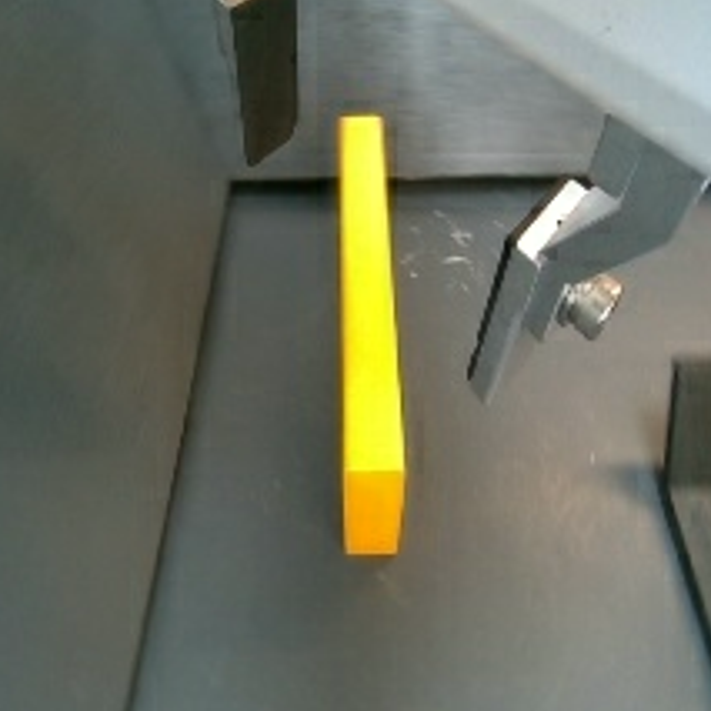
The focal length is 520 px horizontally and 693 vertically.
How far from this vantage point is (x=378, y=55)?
0.30m

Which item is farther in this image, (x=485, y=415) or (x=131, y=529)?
(x=485, y=415)

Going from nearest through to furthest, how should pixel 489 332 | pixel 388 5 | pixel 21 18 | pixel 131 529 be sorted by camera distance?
1. pixel 489 332
2. pixel 131 529
3. pixel 21 18
4. pixel 388 5

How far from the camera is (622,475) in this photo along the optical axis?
0.748ft

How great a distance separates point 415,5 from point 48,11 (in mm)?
191

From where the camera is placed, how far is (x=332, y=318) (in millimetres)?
269

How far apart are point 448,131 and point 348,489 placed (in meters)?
0.19

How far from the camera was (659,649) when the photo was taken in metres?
0.20

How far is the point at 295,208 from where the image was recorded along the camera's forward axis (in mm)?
308

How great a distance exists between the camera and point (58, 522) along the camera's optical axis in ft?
0.58

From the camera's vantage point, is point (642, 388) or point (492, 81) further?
point (492, 81)

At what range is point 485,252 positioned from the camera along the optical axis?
29.1cm

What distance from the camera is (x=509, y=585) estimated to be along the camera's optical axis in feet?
0.68

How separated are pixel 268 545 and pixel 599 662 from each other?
12.8 cm

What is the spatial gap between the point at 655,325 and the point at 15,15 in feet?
1.05

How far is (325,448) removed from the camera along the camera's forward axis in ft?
0.77

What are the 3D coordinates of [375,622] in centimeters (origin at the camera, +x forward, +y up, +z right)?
(19.9, -7.6, 0.7)

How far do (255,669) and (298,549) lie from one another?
0.04 m

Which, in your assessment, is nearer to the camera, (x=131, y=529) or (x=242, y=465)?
(x=131, y=529)

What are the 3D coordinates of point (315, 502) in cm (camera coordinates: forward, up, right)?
(22.2, -4.7, -1.7)

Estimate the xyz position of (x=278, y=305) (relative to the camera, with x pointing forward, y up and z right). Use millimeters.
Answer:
(273, 20, -40)

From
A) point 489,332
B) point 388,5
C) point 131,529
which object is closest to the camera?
point 489,332

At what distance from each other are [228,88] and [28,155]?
0.12 m
